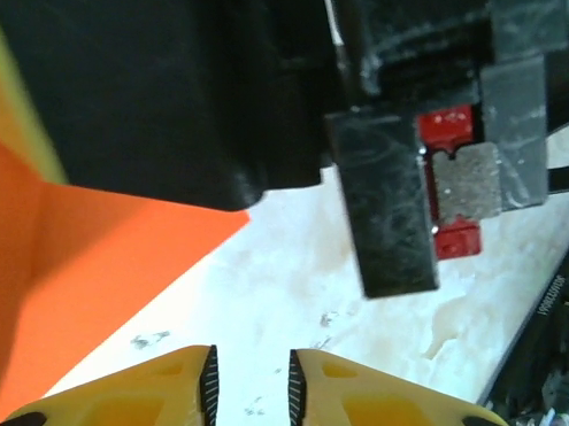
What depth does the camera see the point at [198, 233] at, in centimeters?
14 cm
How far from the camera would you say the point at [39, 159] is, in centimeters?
8 cm
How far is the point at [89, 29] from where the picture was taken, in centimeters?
7 cm
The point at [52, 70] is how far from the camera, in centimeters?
7 cm
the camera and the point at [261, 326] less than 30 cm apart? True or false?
True
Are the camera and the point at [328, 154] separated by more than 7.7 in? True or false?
False
